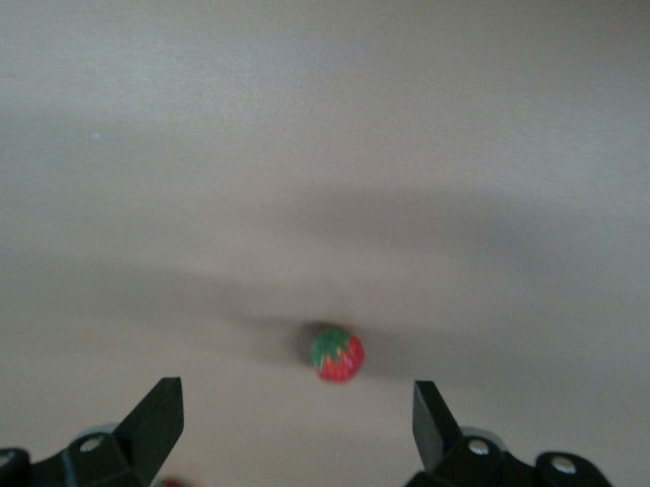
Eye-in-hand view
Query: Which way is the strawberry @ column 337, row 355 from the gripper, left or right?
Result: right
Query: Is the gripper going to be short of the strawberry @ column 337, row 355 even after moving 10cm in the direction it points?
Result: No
